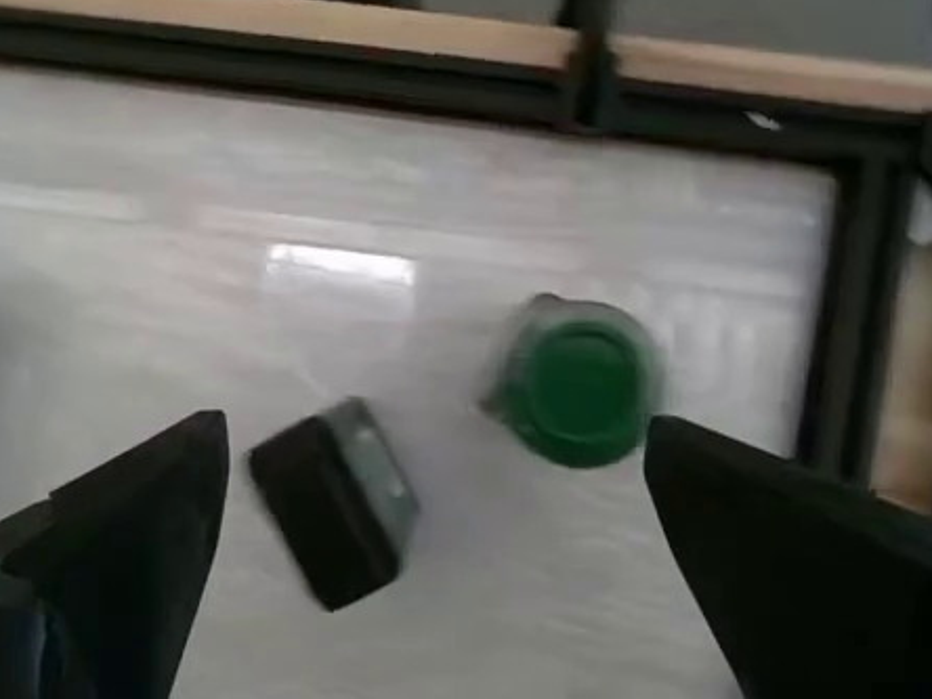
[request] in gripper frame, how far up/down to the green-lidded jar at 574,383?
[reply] 2.4 centimetres down
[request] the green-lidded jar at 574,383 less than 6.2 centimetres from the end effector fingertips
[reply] Nope
